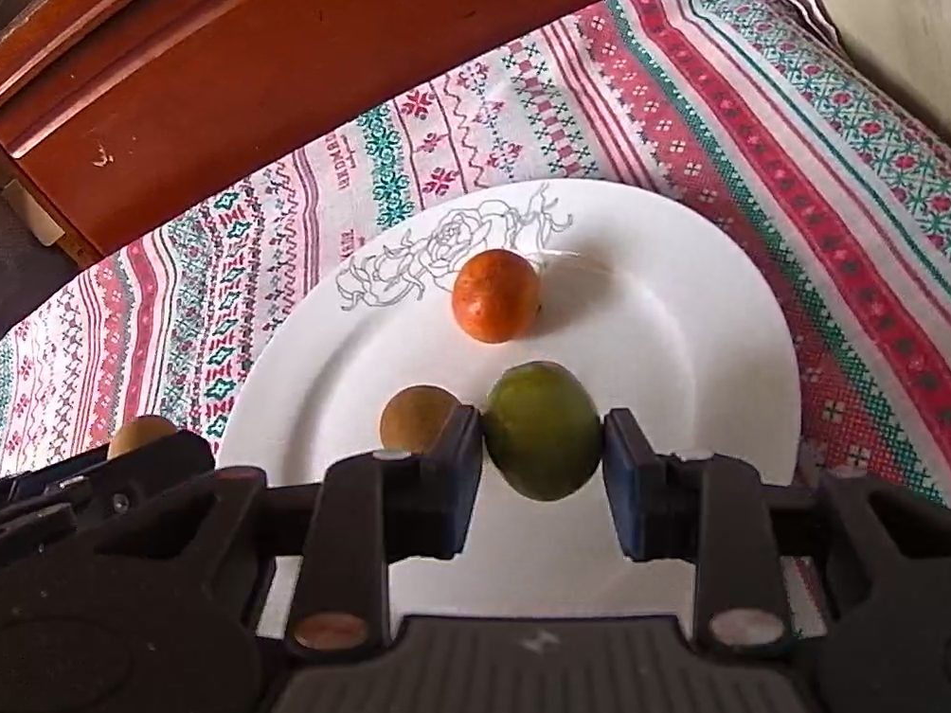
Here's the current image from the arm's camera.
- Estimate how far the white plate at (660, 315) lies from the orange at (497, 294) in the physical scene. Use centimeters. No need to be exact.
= 5
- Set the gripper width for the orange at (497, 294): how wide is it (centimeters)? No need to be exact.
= 3
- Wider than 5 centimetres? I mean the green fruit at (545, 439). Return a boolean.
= False
